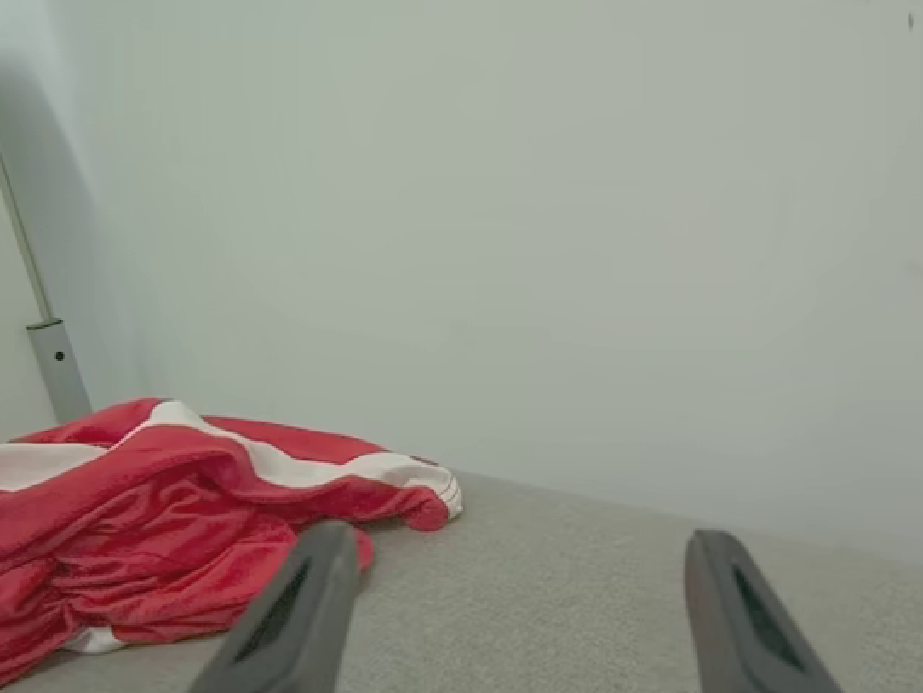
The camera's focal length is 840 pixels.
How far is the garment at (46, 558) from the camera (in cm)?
37.8
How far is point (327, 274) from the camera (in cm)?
89.5
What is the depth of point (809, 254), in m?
0.592
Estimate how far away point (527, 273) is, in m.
0.743
